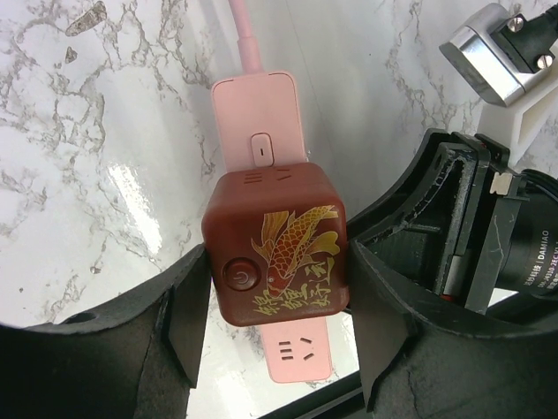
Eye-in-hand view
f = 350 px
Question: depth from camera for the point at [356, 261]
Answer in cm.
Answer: 13.0 cm

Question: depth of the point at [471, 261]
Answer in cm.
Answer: 16.1 cm

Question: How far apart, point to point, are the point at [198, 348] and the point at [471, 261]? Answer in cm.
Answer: 12.7 cm

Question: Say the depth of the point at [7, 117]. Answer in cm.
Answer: 19.4 cm

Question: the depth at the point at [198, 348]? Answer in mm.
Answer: 121 mm

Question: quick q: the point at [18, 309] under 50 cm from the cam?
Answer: Yes

